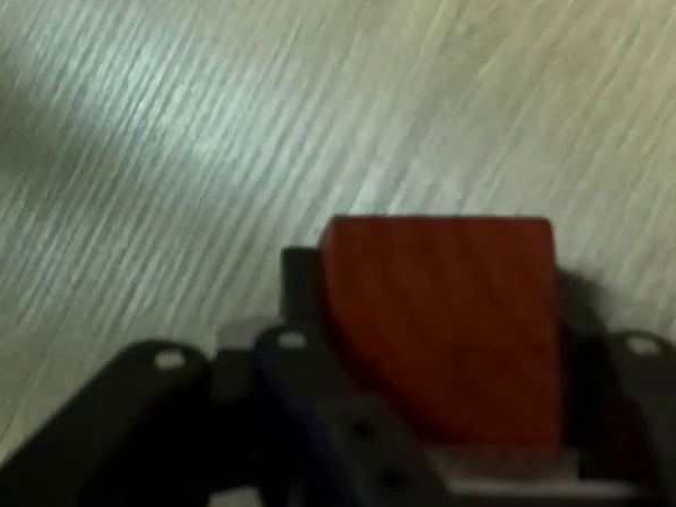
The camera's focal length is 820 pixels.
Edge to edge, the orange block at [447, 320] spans 0.038 meters.
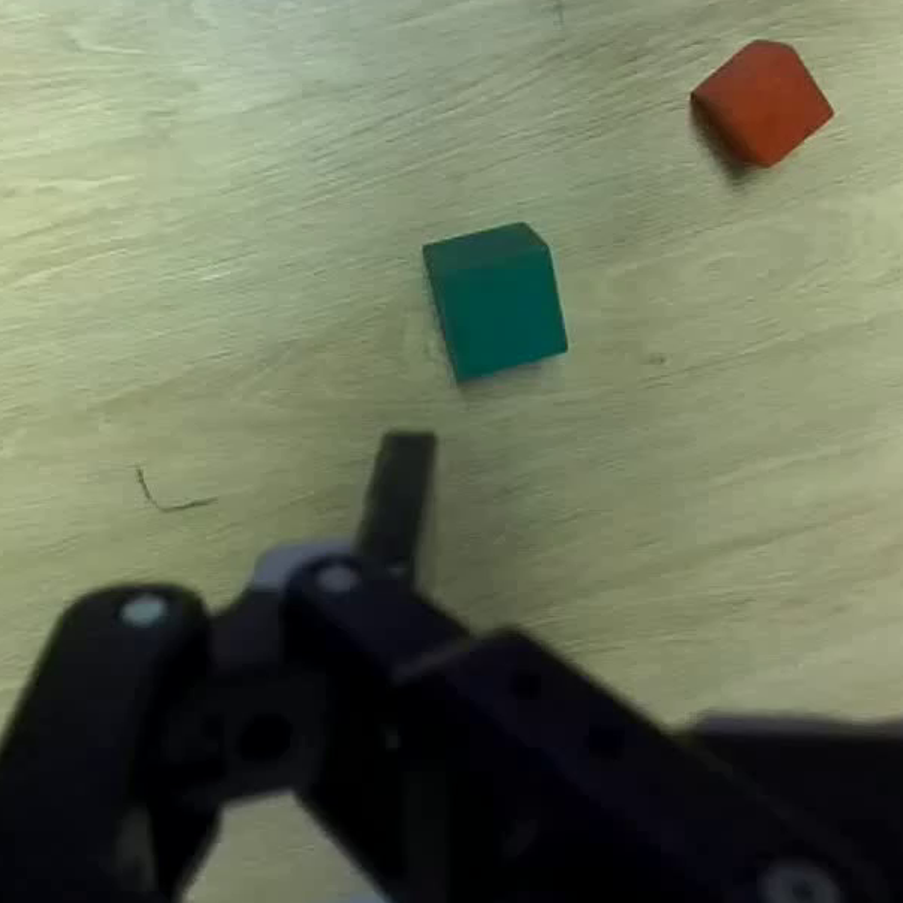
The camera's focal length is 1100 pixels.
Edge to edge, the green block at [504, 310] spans 0.055 meters.
